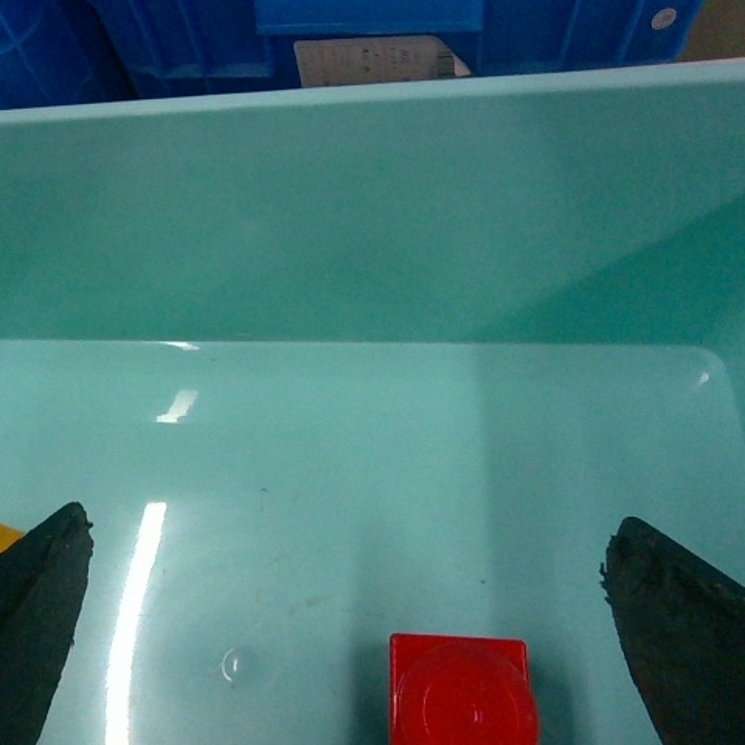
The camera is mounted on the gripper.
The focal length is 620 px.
Determine the lateral and vertical displacement of the end effector required to align it with the red block @ 463,686 in the tool frame. Round it.
Answer: 3 cm to the right and 4 cm down
